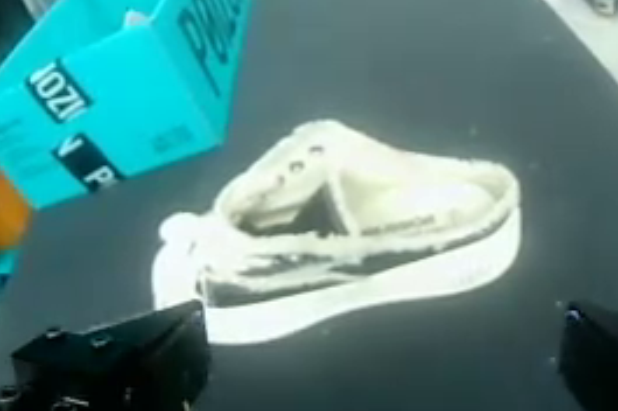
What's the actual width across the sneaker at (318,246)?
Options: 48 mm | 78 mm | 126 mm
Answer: 126 mm
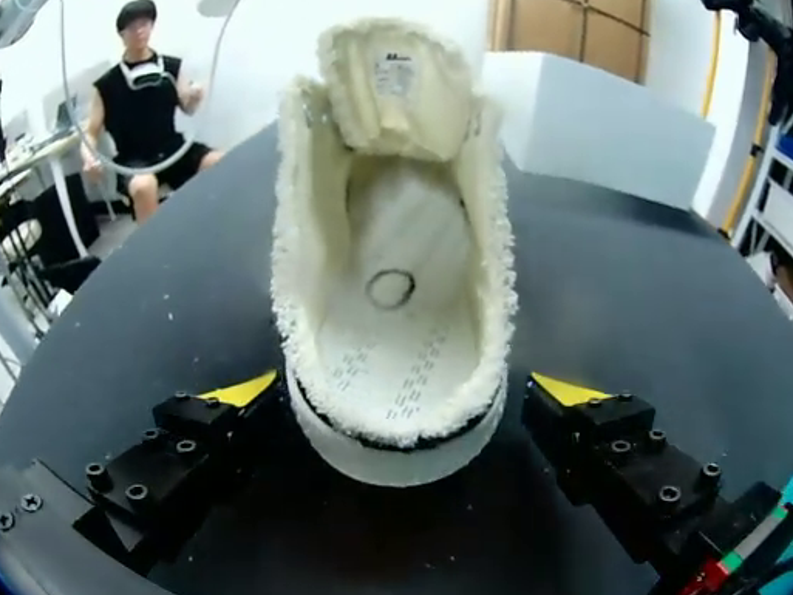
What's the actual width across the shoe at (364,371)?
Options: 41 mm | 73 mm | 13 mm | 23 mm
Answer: 73 mm
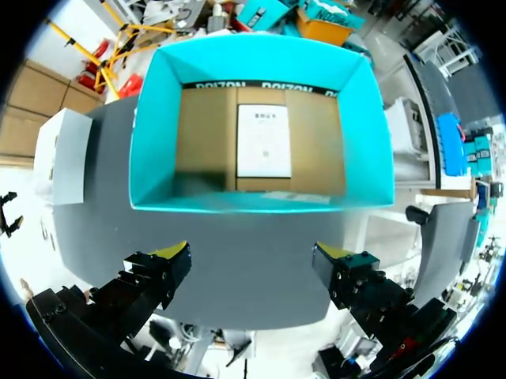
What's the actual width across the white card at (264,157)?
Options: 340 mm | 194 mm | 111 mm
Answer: 111 mm
